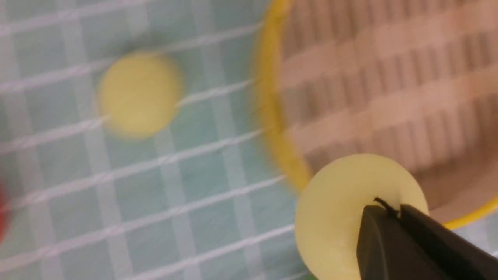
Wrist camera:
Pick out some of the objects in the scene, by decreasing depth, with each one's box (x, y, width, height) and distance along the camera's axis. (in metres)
red object: [0, 185, 8, 57]; 0.263 m
brown woven basket: [277, 0, 221, 222]; 0.259 m

